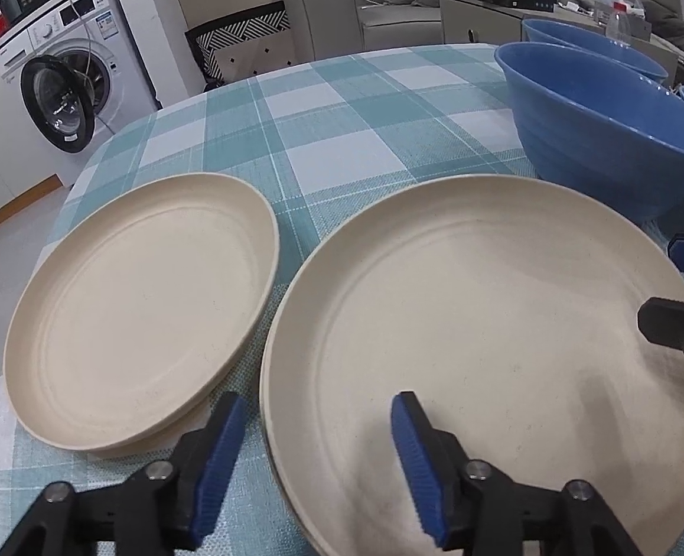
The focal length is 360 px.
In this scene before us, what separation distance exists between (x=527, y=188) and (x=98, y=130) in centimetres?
166.1

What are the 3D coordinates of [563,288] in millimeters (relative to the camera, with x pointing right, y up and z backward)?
(110, -3, -156)

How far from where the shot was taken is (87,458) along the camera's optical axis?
0.439 ft

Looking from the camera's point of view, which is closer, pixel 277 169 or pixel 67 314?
pixel 67 314

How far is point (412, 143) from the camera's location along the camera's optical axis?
27.4cm

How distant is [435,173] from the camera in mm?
243

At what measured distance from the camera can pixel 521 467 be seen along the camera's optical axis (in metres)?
0.111

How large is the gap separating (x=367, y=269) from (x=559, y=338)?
9.6cm

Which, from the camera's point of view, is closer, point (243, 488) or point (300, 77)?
point (243, 488)

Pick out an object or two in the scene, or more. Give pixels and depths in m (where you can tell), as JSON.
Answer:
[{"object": "large cream plate", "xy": [490, 362], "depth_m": 0.141}, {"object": "round table", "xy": [348, 108], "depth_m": 0.333}, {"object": "big blue bowl", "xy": [608, 132]}]

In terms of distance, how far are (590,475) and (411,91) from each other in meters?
0.371

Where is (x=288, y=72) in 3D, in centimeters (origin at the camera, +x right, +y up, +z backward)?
(-6.9, 28.8, -44.3)

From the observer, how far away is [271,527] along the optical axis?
113 millimetres

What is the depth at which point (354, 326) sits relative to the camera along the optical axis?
157 millimetres

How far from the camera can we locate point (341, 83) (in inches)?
15.25

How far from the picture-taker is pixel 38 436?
113 millimetres

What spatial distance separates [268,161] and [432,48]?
37.7 cm

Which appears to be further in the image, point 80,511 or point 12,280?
point 12,280
